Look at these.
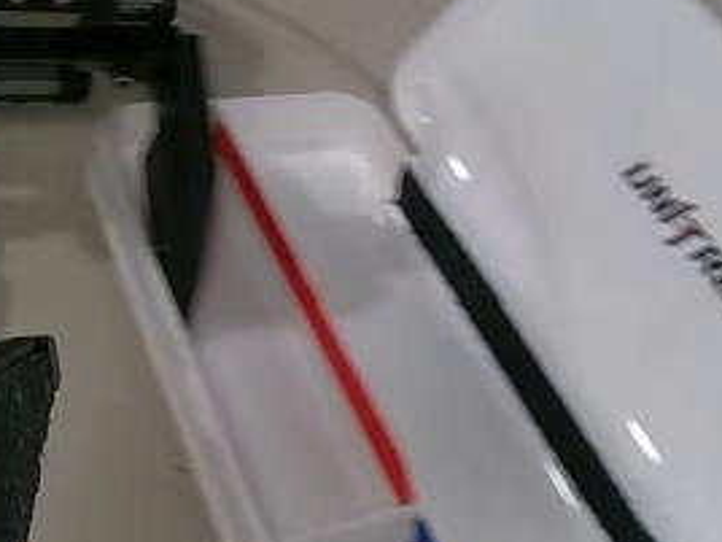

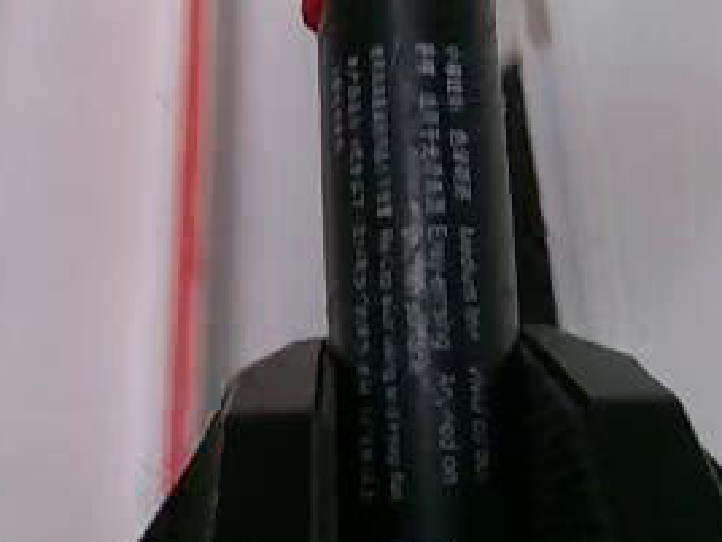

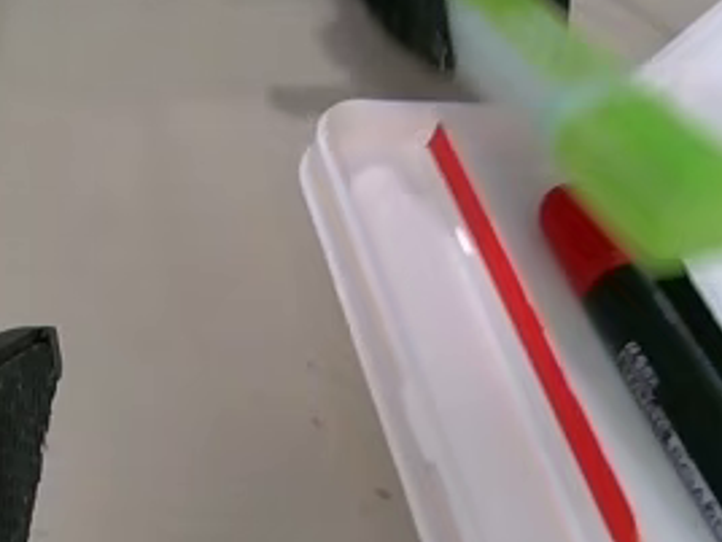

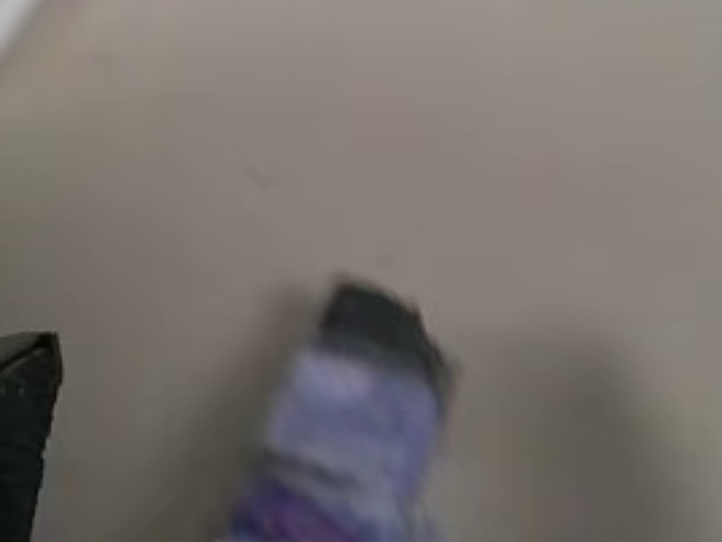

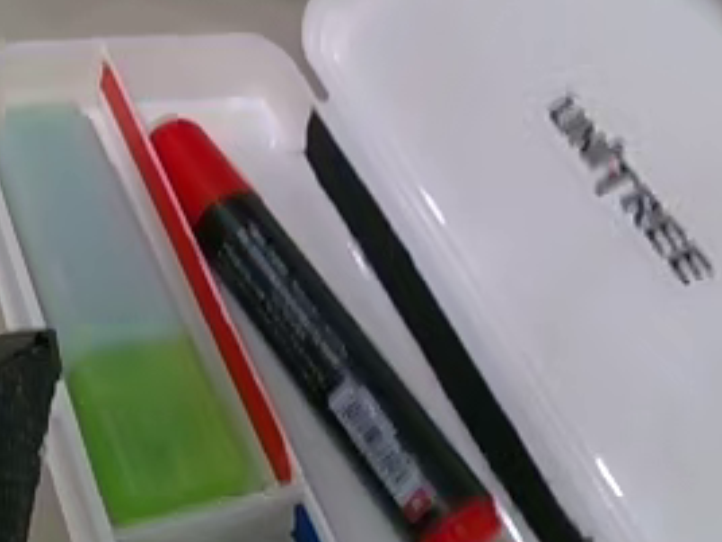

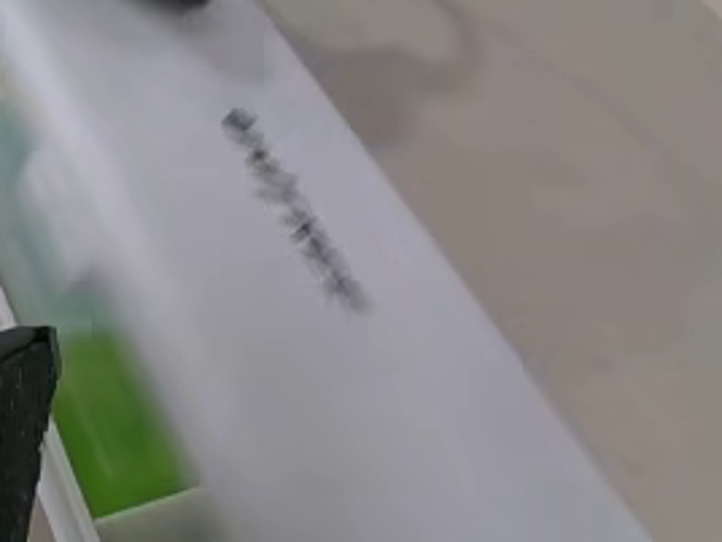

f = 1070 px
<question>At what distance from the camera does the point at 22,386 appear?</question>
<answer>That's 9.4 cm.</answer>
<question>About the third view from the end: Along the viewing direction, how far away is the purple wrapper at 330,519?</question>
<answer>I'd estimate 11.0 cm.</answer>
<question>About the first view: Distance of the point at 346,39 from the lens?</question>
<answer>It's about 40.6 cm away.</answer>
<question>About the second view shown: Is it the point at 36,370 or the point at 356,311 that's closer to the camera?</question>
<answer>The point at 356,311 is the nearer one.</answer>
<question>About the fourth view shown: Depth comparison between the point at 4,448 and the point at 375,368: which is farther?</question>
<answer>I think the point at 375,368.</answer>
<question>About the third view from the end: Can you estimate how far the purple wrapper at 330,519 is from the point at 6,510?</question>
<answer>Just about 3.7 cm.</answer>
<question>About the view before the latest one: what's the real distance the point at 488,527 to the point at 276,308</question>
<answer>They're about 6.9 cm apart.</answer>
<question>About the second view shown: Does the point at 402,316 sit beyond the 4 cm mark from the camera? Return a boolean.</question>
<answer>True</answer>
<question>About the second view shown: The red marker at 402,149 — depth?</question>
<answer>9.4 cm.</answer>
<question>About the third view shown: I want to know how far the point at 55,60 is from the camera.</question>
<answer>The depth is 31.5 cm.</answer>
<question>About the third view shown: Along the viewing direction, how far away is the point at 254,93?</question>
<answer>Approximately 32.4 cm.</answer>
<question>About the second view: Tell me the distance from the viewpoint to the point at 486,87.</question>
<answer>Estimated at 9.9 cm.</answer>
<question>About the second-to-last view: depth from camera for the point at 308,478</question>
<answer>I'd estimate 23.2 cm.</answer>
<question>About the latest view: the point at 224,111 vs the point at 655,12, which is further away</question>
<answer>The point at 655,12 is more distant.</answer>
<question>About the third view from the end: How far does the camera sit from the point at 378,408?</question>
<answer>Roughly 11.8 cm from the viewpoint.</answer>
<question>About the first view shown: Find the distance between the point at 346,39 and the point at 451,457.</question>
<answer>Close to 19.8 cm.</answer>
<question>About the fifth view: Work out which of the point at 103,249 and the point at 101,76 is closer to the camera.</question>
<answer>The point at 103,249 is closest.</answer>
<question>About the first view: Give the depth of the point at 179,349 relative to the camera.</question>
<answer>Estimated at 26.8 cm.</answer>
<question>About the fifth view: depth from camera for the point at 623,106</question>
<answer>Depth: 26.0 cm.</answer>
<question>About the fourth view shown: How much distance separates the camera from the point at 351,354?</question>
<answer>Around 12.2 cm.</answer>
